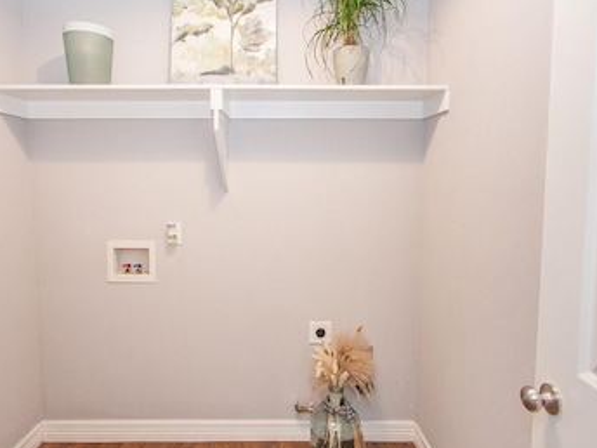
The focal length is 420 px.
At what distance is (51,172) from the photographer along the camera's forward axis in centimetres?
179

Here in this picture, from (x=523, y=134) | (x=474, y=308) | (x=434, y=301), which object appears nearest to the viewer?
(x=523, y=134)

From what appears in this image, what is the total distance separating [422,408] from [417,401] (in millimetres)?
58

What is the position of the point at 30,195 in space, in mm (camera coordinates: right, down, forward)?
(-1201, -131, 1783)

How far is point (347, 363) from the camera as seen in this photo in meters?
1.73

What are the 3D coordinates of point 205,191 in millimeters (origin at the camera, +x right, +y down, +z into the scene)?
(-420, -147, 1834)

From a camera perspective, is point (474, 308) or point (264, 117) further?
point (264, 117)

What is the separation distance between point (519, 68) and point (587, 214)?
55cm

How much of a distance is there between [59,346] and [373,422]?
148 centimetres

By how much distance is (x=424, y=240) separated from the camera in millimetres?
1876

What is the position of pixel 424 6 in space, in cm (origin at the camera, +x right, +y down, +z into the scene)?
(53, -94, 179)

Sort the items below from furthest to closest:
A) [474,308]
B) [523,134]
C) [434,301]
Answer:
1. [434,301]
2. [474,308]
3. [523,134]

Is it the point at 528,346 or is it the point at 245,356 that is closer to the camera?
the point at 528,346

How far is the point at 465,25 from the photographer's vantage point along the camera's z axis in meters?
1.45

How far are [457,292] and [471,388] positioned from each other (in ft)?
1.03

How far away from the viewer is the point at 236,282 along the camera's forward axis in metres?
1.90

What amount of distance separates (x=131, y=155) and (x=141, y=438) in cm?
129

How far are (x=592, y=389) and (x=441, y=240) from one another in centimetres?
95

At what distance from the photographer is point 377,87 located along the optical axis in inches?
62.0

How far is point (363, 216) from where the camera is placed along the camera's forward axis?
1.89 meters

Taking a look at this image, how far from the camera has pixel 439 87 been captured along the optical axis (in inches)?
62.0

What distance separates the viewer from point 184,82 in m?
1.74
